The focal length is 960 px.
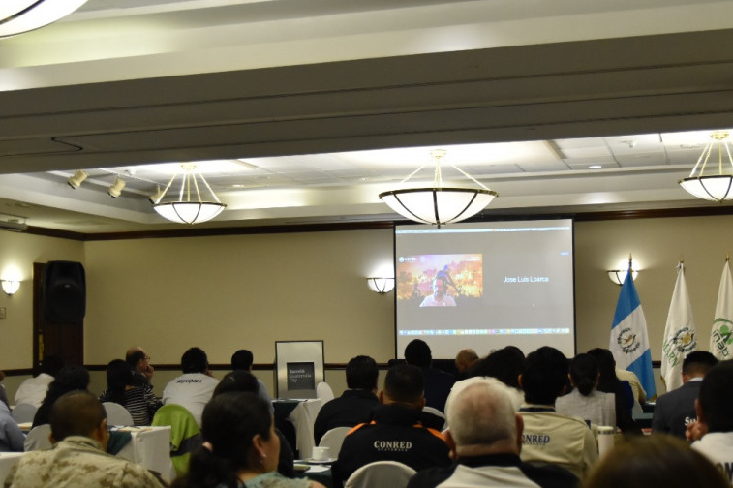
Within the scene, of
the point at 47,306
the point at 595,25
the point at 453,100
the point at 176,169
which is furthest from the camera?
the point at 47,306

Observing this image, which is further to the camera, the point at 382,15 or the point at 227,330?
the point at 227,330

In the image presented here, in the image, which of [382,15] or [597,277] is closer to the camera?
[382,15]

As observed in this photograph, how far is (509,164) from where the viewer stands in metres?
11.6

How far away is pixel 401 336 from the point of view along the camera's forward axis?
13894 millimetres

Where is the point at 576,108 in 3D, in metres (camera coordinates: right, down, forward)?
(1.66, -1.06, 7.55)

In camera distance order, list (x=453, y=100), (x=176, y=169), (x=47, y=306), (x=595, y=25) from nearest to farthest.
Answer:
(x=595, y=25), (x=453, y=100), (x=176, y=169), (x=47, y=306)

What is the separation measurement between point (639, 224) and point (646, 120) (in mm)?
5442

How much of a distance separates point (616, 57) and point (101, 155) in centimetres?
536

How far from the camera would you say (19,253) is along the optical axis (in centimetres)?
1464

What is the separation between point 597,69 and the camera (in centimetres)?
631

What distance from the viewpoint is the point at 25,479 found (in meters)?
3.26

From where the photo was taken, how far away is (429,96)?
704 centimetres

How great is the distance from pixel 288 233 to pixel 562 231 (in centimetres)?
437

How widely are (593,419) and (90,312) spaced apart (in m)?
11.7

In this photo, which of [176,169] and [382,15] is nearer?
[382,15]

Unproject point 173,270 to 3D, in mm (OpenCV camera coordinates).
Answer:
(-3098, 434, 15712)

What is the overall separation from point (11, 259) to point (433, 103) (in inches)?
365

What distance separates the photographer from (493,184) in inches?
506

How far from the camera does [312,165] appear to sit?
1169cm

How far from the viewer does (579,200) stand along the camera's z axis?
41.6ft

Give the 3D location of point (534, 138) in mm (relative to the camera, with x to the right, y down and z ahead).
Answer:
(1519, -946, 8649)

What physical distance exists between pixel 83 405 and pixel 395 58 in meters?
3.31
